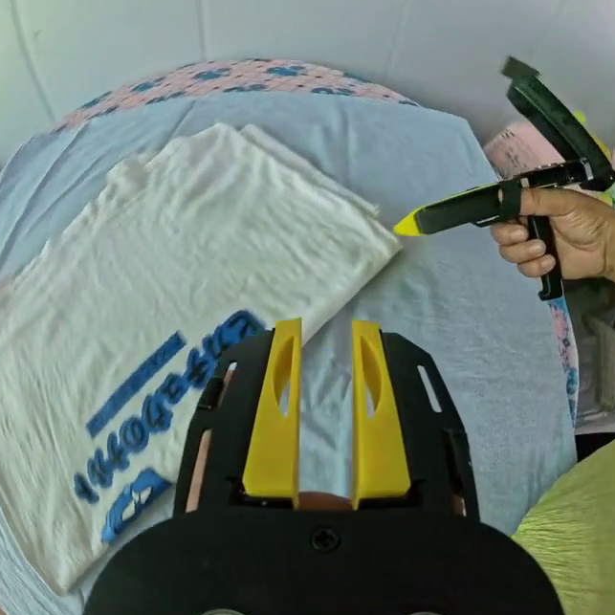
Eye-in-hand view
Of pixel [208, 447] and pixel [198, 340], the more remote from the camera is pixel [198, 340].
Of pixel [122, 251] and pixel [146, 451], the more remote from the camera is pixel [122, 251].
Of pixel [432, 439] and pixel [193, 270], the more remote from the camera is pixel [193, 270].
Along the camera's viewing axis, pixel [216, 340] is 9.8 in out.
